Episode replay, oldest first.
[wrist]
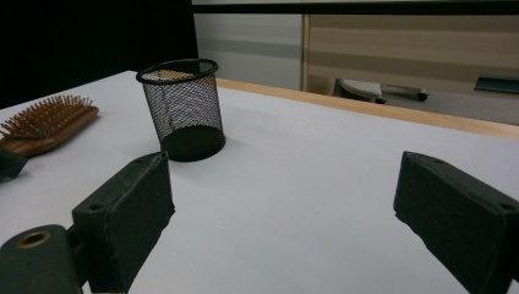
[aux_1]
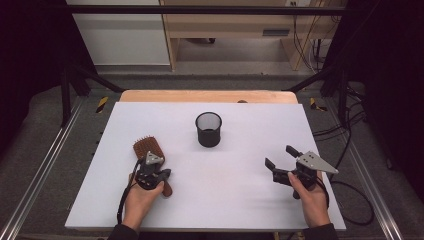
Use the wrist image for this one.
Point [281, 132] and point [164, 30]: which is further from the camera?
Point [164, 30].
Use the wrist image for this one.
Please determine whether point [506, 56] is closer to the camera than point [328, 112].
No.
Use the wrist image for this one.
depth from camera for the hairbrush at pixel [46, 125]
Approximately 354 millimetres.
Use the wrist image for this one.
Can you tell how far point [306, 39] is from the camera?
Approximately 1427 millimetres.
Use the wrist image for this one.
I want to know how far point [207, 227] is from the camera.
Approximately 224 millimetres.
